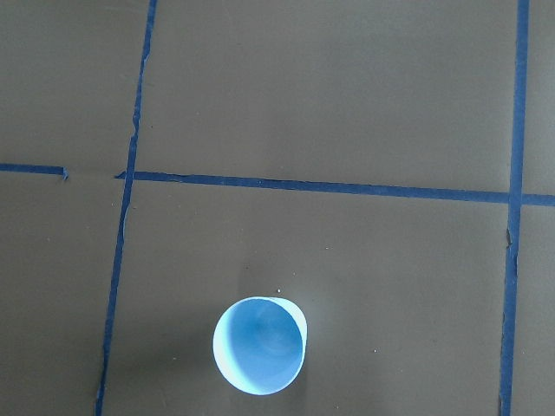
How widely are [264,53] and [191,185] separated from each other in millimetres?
166

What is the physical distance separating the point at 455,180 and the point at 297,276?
18.1 cm

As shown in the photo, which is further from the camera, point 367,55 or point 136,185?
point 136,185

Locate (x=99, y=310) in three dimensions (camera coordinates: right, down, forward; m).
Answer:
(-0.201, 0.117, 0.450)

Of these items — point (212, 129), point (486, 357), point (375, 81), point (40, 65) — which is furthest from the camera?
point (40, 65)

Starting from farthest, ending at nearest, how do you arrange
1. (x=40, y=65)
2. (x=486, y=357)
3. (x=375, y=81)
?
(x=40, y=65)
(x=375, y=81)
(x=486, y=357)

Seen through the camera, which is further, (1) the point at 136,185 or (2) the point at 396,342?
(1) the point at 136,185

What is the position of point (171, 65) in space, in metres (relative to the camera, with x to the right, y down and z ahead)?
(-0.123, -0.162, 0.461)

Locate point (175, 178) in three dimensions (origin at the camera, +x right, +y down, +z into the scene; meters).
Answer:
(-0.115, -0.032, 0.446)

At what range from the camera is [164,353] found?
0.43 m

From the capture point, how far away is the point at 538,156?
1.217 feet

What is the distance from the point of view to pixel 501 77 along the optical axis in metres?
0.38

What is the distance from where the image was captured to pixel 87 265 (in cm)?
45.9

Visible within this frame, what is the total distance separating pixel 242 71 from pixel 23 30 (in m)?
0.30

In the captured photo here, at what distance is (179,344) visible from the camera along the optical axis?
1.399 ft

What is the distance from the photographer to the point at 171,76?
1.507 feet

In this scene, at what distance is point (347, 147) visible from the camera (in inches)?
16.11

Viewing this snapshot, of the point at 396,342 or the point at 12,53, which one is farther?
the point at 12,53

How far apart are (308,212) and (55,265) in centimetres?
30.2

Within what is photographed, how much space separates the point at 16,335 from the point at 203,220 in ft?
0.88

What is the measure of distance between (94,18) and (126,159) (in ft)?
0.61

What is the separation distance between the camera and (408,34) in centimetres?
40.7

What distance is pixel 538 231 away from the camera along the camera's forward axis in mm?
365
